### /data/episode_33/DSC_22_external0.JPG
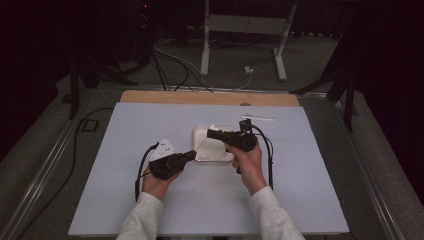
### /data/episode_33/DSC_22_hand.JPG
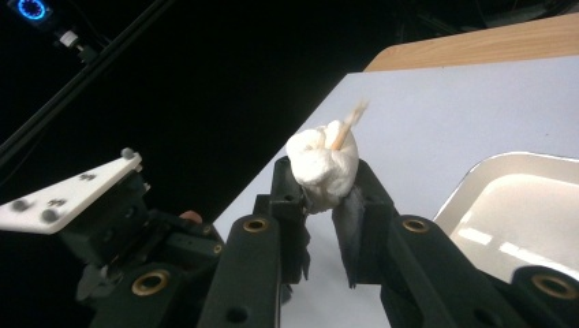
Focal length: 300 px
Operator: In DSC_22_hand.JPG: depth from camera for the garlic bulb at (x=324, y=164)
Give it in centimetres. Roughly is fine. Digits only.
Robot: 9
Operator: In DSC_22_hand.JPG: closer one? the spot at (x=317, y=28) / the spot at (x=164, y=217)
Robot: spot at (x=164, y=217)
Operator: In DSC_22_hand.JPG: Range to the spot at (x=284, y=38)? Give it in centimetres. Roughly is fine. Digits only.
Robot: 110
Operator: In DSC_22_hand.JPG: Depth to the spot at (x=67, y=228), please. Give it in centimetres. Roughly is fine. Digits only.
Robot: 16
